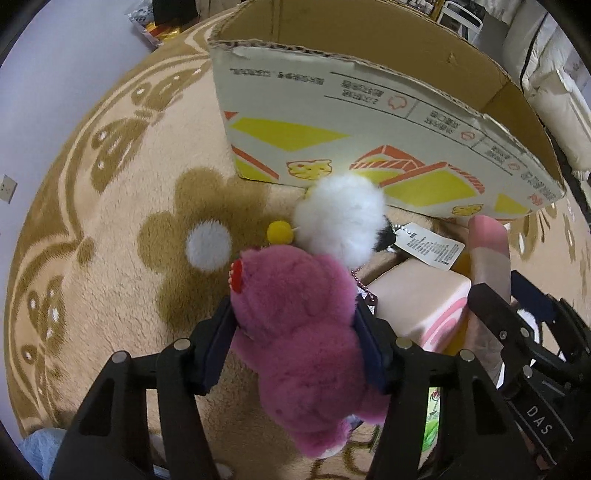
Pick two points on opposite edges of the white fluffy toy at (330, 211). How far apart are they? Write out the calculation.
Real span ≈ 4.6 cm
Edges: (303, 199), (377, 234)
Apparent span = √((377 - 303)² + (234 - 199)²) = 82 px
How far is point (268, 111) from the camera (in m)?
0.092
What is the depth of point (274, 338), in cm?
9.0
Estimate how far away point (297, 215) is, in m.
0.131
